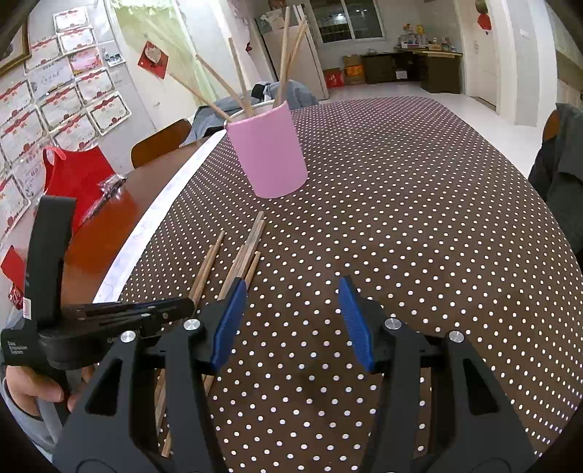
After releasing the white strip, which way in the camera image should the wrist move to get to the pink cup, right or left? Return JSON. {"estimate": "right"}
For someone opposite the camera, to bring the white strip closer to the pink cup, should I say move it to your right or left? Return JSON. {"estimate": "left"}
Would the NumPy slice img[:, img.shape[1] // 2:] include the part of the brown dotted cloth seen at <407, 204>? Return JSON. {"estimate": "yes"}
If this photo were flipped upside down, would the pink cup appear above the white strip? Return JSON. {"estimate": "no"}
